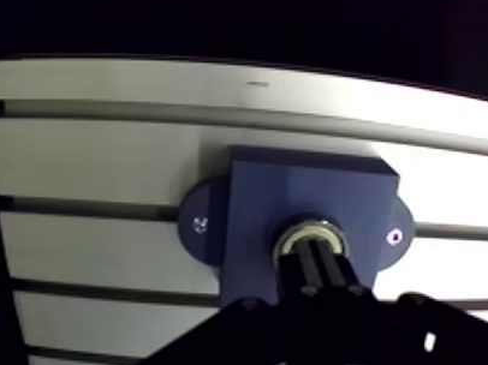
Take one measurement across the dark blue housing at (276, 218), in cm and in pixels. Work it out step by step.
Real size ≈ 10.3 cm
Edge pixels: (179, 237), (398, 196)
Size in the image = √((398 − 179)² + (237 − 196)²) = 223 px
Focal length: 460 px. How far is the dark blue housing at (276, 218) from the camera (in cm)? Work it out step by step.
Distance = focal length × real size / size in the image = 460 × 10.3 / 223 = 21.2 cm
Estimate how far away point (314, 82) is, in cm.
19.9
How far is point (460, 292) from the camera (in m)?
0.252
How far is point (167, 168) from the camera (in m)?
0.215
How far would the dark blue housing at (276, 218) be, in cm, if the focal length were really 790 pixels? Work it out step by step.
Distance = focal length × real size / size in the image = 790 × 10.3 / 223 = 36.5 cm
